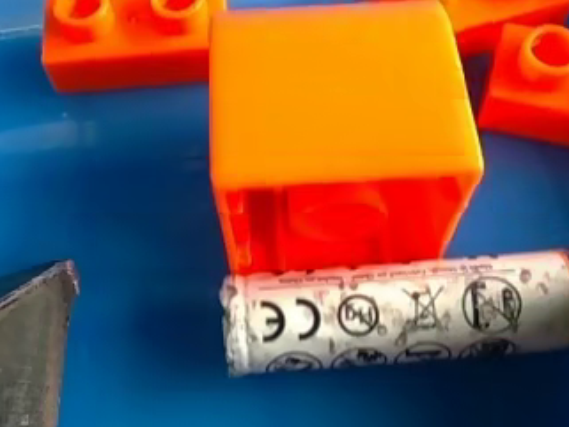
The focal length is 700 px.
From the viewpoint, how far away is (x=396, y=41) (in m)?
0.09

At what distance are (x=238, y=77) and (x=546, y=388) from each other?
0.06 metres

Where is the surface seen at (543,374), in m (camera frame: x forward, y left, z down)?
(0.103, -0.038, 0.024)

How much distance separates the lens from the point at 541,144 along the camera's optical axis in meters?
0.12

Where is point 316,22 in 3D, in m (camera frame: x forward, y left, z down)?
(0.094, -0.004, -0.025)

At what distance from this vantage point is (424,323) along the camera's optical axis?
0.09 metres

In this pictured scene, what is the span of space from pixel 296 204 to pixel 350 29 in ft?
0.08

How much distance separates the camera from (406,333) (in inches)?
3.70

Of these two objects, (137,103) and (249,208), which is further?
(137,103)

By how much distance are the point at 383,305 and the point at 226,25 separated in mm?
43

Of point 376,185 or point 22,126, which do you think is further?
point 22,126

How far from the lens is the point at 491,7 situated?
4.74 inches

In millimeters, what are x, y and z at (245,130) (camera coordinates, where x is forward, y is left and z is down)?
(86, 5, -10)

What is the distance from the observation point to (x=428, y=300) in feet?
0.31

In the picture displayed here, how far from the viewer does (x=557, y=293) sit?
0.312 feet

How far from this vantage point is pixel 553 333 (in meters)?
0.10

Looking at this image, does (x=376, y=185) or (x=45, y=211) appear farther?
(x=45, y=211)

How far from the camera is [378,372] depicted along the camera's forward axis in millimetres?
103

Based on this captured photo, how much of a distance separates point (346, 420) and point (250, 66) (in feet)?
0.17
